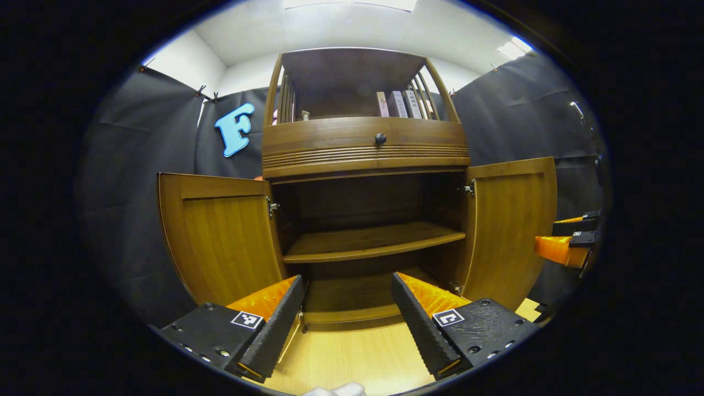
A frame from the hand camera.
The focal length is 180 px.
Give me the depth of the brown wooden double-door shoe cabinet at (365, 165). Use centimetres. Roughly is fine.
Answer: Approx. 37 cm
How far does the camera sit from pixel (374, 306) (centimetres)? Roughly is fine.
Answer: Approx. 50 cm
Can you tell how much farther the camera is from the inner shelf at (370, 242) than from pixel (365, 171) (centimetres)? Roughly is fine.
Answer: Approx. 10 cm
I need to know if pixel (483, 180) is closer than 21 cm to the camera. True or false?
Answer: False
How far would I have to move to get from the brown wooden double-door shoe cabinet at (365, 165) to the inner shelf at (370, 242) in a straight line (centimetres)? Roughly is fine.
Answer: Approx. 25 cm
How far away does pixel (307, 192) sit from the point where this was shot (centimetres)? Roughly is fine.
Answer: Approx. 72 cm
